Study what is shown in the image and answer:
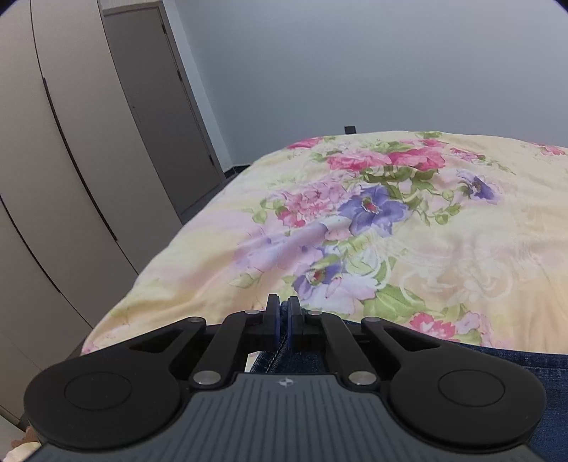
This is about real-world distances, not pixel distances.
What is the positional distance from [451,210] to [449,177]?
3.70 inches

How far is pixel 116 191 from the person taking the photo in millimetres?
1162

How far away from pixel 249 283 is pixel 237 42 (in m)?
2.184

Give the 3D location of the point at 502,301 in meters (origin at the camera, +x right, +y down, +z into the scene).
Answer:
(0.199, 0.059, 0.177)

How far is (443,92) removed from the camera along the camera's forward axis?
1.220m

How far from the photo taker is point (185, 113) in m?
2.066

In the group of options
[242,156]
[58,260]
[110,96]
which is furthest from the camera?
[242,156]

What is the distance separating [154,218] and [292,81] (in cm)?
136.0

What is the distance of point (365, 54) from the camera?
1.336 meters

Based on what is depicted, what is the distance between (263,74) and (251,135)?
1.947 ft

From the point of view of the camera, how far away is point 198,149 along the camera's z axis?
2.229 m

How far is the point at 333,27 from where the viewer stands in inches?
51.80

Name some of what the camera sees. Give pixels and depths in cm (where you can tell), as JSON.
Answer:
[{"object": "pants", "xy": [515, 359]}, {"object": "floral cover", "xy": [391, 220], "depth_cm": 33.1}]

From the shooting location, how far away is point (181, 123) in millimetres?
2046

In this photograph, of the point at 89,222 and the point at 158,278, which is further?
the point at 89,222

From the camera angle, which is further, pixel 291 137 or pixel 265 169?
pixel 291 137

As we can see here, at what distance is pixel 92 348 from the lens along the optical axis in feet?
0.777

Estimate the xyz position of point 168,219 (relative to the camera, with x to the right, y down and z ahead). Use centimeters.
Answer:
(-67.3, -10.4, 143.2)
